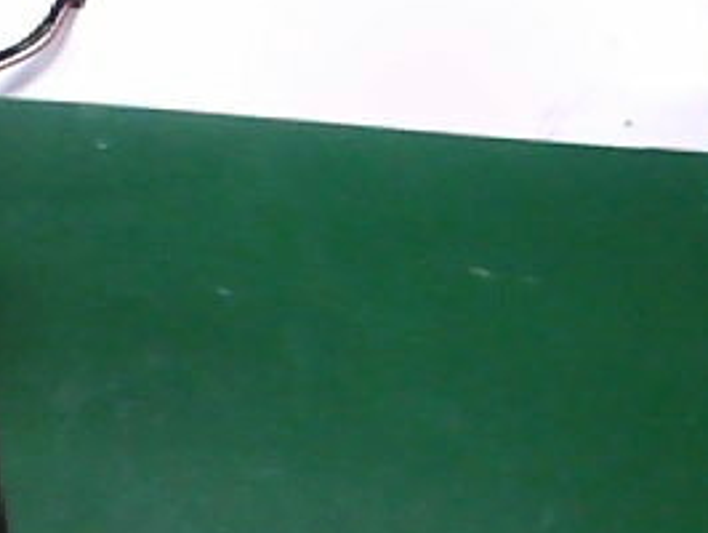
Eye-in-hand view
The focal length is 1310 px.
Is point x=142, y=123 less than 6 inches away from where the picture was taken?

no

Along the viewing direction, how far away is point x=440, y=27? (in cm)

44 centimetres

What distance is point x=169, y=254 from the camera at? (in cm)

32 centimetres

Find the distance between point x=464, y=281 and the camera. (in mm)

312 millimetres

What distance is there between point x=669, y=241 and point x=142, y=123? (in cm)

14 centimetres

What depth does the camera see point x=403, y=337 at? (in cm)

31 centimetres

